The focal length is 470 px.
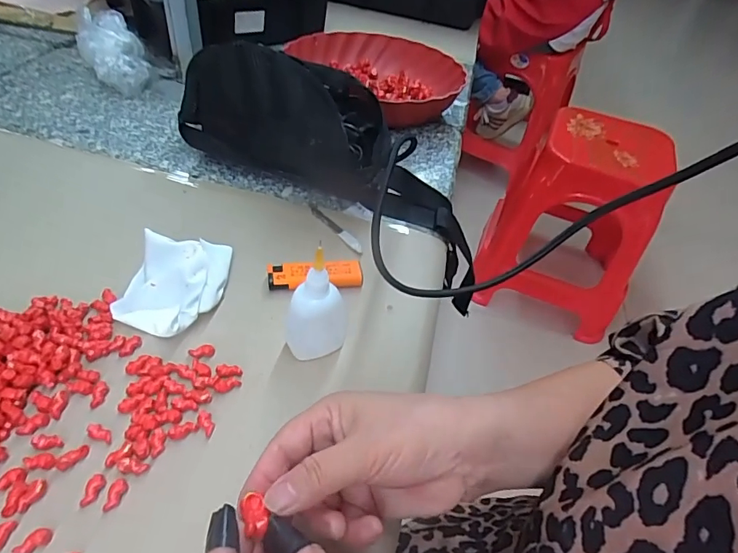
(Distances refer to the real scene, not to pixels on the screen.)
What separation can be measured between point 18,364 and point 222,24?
1.921 ft

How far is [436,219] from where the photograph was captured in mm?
478

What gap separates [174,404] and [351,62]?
61.3 cm

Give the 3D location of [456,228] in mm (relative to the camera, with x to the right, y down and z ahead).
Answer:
(87, -48, 480)

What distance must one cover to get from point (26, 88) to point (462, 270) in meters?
0.60

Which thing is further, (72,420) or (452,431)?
(72,420)

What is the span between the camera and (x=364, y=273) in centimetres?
41.2

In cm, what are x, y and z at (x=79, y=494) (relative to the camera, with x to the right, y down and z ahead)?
(-17.0, 12.8, 27.0)

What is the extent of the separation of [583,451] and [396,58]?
633 millimetres

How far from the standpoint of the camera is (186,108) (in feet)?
1.68

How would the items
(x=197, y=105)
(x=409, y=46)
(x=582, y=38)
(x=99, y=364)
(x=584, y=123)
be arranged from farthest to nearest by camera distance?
(x=582, y=38) → (x=584, y=123) → (x=409, y=46) → (x=197, y=105) → (x=99, y=364)

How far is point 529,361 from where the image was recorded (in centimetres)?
144.8

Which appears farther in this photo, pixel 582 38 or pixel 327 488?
pixel 582 38

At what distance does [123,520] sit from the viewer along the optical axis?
10.53 inches

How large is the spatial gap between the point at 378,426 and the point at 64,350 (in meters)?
0.23

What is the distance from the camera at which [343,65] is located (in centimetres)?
73.5

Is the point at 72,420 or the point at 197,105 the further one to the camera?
the point at 197,105

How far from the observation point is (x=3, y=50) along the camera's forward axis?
65.4 cm

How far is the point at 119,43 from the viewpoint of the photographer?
60.3 centimetres

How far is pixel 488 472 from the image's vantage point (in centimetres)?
26.4

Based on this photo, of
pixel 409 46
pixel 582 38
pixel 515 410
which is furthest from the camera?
pixel 582 38

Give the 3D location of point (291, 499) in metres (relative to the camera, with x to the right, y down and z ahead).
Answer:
(-0.037, 0.107, 0.225)

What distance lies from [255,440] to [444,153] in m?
0.41
